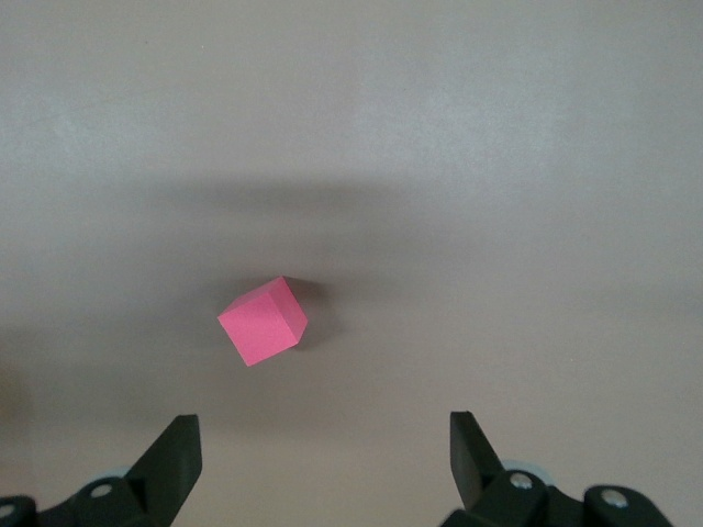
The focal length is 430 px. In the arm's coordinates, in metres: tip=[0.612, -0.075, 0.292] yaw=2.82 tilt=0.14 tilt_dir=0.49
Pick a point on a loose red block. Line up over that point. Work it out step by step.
Loose red block: pixel (264, 318)
Going straight down, the gripper lands at: (368, 260)
Error right in the picture ≈ -0.099 m
Error up in the picture ≈ -0.046 m
Picture right, in the arm's axes = (cos(yaw), sin(yaw)) = (cos(2.82), sin(2.82)) = (-0.949, 0.316)
Picture up, in the arm's axes = (-sin(yaw), cos(yaw)) = (-0.316, -0.949)
Move = error right × picture right + error up × picture up = -0.099 × (-0.949, 0.316) + (-0.046) × (-0.316, -0.949) = (0.108, 0.012) m
New position = tip + move = (0.612, -0.075) + (0.108, 0.012) = (0.720, -0.063) m
Distance to move = √(0.108² + 0.012²) = 0.109 m
Lined up already (within 0.02 m)? 0.109 ≥ 0.02, so no
